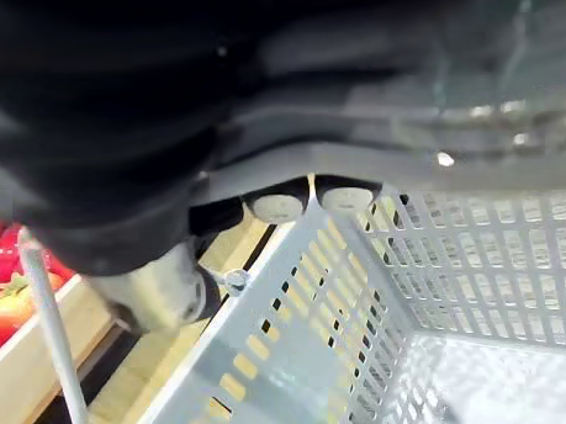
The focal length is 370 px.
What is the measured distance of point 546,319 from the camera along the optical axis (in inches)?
10.58

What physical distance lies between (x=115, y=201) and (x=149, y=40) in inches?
1.14

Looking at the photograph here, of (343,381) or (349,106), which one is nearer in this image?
(349,106)

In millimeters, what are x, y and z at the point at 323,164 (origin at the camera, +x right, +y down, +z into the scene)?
(9, -10, 81)

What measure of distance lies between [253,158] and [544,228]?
21.6 centimetres

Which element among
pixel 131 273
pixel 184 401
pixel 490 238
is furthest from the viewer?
pixel 490 238

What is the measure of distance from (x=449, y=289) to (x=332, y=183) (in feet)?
0.793

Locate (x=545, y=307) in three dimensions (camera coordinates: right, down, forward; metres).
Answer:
(0.184, 0.067, 0.262)

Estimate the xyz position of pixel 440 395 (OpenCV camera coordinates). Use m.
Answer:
(0.127, 0.147, 0.296)

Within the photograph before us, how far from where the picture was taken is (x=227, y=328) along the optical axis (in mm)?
205

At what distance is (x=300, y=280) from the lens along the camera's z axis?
25.2 cm

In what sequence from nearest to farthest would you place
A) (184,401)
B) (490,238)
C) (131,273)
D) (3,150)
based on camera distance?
(3,150)
(131,273)
(184,401)
(490,238)

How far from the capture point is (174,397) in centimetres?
17.6

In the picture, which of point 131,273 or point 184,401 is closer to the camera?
point 131,273

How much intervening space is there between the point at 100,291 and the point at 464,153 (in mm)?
85

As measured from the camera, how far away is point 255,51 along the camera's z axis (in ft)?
0.233

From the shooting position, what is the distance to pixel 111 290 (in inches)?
3.40

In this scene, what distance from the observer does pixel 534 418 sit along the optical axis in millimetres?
257

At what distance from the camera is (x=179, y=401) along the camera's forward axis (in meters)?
0.178

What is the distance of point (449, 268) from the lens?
0.921ft

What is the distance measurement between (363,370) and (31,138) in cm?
29.6

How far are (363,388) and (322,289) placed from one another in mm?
94
